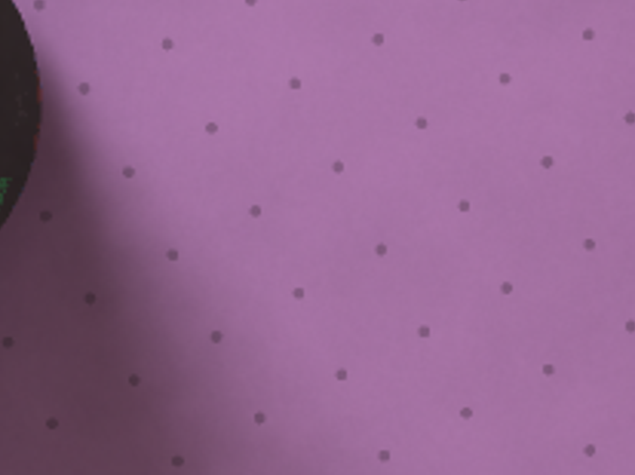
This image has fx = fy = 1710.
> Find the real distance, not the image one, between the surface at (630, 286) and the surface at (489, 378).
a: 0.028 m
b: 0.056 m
a: 0.028 m
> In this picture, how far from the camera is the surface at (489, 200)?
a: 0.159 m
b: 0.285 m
b: 0.285 m
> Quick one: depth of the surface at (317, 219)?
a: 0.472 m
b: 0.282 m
b: 0.282 m
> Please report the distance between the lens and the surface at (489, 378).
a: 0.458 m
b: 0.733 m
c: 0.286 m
c: 0.286 m
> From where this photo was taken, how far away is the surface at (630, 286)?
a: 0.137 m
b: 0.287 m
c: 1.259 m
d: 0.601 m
b: 0.287 m
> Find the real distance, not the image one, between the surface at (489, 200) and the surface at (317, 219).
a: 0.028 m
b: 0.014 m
a: 0.028 m
